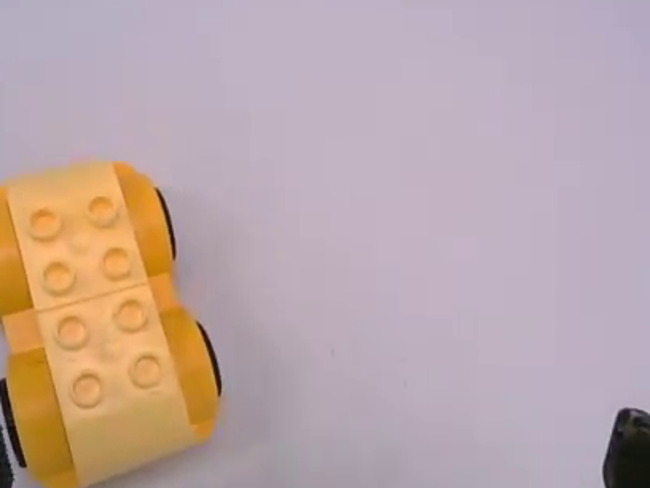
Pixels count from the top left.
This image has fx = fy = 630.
Where along the depth axis is the yellow car at x=101, y=324, counting from the camera?
0.171 metres
Which one is farther, camera-wise: the surface at x=585, y=259 or the surface at x=335, y=381?
the surface at x=585, y=259
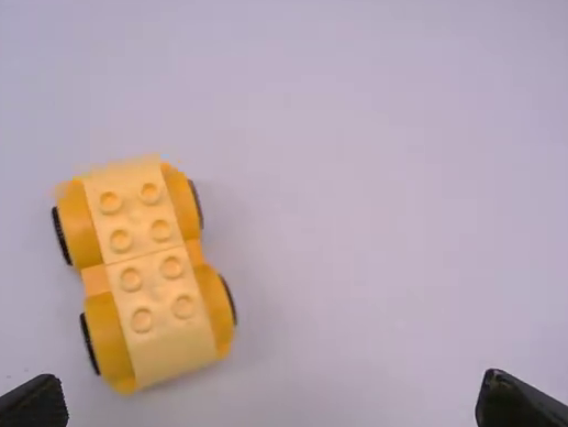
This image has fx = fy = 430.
Where along the depth axis is the yellow car at x=158, y=278, counting from the camera?
0.163 metres
Which one is farther, camera-wise: the surface at x=542, y=107 or the surface at x=450, y=404?
the surface at x=542, y=107
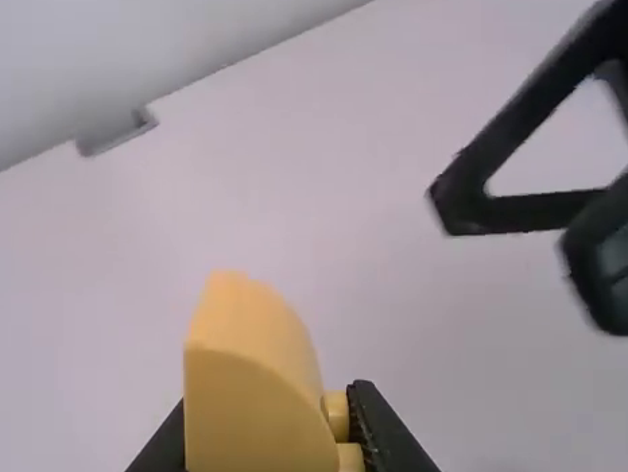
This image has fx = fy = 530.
Where along the depth axis is the surface at x=577, y=112, counting from the camera?
0.430 metres
Which one is farther, camera-wise: the surface at x=297, y=266 or the surface at x=503, y=464?
the surface at x=297, y=266
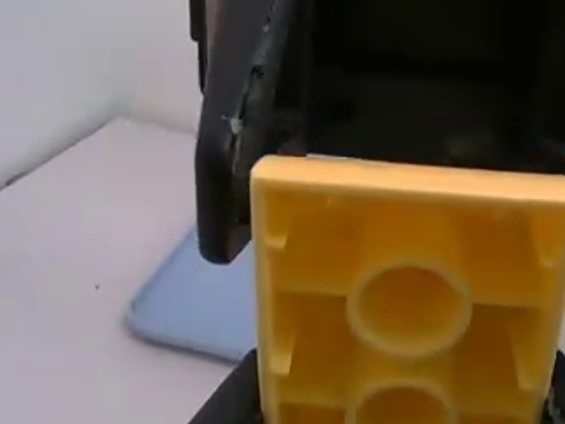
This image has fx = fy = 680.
Where along the depth axis is the yellow plastic block at x=412, y=351, counting from the camera?
0.073 metres
Which one is farther, camera-wise: the surface at x=49, y=114 or the surface at x=358, y=9?
the surface at x=49, y=114
